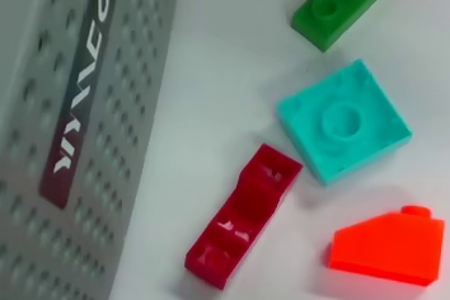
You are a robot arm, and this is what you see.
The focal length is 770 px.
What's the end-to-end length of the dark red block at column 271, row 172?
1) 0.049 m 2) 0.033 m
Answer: 1
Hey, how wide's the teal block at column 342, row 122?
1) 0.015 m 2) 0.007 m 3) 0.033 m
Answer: 3
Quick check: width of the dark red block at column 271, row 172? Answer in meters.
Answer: 0.015 m
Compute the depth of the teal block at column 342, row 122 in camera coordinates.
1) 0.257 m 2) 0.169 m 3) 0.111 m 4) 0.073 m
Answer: 1
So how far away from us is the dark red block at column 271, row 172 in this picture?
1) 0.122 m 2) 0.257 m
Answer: 2
